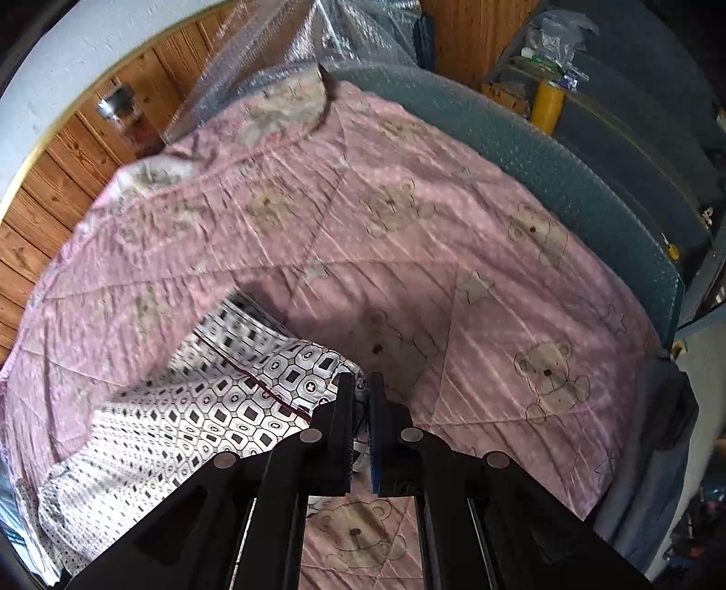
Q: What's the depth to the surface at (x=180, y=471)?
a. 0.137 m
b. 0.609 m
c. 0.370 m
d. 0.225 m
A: a
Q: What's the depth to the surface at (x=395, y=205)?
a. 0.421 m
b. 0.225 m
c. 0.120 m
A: b
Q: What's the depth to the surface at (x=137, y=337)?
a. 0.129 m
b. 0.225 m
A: b
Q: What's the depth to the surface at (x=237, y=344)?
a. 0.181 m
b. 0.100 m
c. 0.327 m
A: a
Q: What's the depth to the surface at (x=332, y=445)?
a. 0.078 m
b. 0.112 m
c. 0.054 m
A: a
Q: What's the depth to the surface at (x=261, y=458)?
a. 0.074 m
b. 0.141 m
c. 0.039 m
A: a
